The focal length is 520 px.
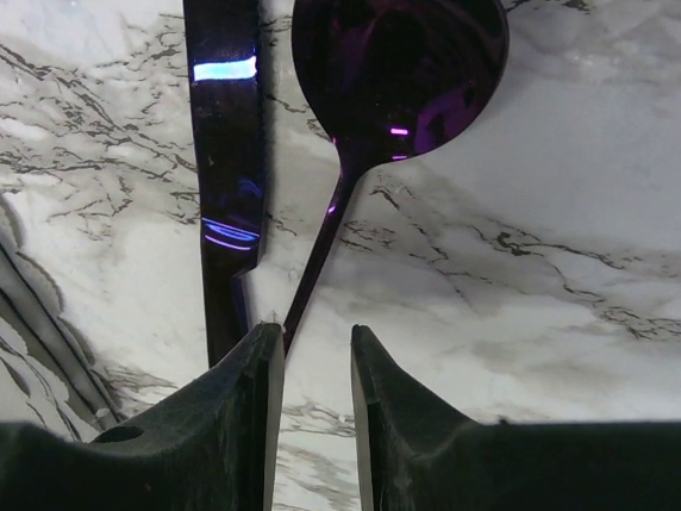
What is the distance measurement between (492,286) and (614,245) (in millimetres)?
32

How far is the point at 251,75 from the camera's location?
4.55 inches

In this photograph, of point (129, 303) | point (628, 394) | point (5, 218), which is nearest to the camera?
point (628, 394)

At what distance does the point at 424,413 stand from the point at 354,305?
82mm

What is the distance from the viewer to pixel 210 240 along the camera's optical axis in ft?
0.499

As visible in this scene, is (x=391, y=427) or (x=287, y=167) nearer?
(x=391, y=427)

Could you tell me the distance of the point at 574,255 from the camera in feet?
0.421

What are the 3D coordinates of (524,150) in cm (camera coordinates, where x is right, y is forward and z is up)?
(4.0, 11.4, 2.3)

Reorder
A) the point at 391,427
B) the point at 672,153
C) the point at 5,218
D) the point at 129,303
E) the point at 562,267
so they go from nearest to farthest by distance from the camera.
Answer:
1. the point at 391,427
2. the point at 672,153
3. the point at 562,267
4. the point at 5,218
5. the point at 129,303

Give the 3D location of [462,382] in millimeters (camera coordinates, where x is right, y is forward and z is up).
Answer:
(41, 174, -43)

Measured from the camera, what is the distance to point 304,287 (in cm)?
16.2

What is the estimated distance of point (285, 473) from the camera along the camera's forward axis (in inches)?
10.42

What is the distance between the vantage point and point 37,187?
0.167 meters

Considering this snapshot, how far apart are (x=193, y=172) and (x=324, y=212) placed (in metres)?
0.039

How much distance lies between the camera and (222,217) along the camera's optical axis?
0.146 metres

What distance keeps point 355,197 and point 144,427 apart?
3.11 inches

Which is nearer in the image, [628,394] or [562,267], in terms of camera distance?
[562,267]

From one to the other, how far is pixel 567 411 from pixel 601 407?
0.011 meters

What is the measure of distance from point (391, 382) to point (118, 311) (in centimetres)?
14.5

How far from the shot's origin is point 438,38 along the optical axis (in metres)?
0.092

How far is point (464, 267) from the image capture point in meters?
0.140

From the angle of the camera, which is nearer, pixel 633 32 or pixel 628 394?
pixel 633 32

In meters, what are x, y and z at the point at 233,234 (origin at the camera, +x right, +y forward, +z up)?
(-0.031, 0.148, 0.006)
